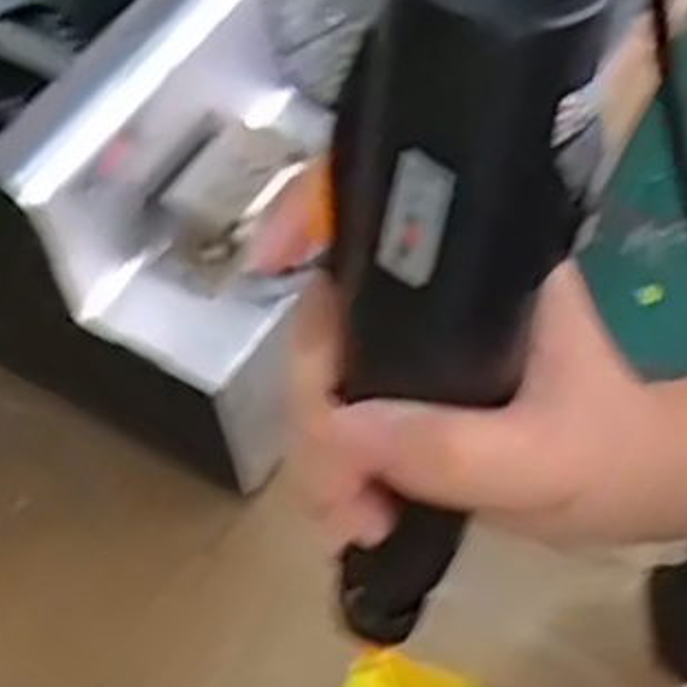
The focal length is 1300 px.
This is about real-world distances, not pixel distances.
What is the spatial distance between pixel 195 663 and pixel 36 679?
0.065 m

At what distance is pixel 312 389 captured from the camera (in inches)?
11.56

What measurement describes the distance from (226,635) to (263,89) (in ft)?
0.655

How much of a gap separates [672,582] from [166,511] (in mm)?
191

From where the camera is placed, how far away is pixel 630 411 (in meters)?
0.315

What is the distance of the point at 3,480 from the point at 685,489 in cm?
28.1

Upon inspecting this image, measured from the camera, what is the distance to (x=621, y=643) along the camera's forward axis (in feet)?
1.455

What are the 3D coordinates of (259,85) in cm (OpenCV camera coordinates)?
(-3.0, -9.5, 48.0)

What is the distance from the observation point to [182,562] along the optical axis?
0.483 metres

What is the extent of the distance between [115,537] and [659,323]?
0.233m

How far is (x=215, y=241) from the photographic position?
44.0 centimetres

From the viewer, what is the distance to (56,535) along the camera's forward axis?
19.60 inches

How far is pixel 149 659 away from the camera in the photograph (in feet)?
1.592

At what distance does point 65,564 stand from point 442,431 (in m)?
0.265

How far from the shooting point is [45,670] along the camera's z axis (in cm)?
49.6

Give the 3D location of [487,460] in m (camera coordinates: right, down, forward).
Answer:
(0.030, 0.025, 0.273)

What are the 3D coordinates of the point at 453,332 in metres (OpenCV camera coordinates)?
(0.024, -0.002, 0.276)

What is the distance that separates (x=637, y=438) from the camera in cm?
30.8
